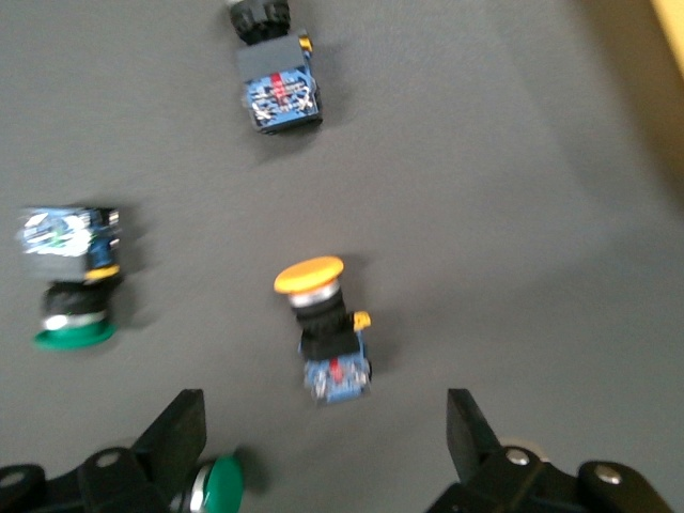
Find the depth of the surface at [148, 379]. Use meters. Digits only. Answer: 0.263
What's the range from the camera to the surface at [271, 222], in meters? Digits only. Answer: 0.243
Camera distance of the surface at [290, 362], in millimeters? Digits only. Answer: 260
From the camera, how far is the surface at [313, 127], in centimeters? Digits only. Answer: 23.2
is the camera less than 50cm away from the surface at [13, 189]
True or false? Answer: true
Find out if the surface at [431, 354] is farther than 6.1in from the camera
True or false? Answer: true
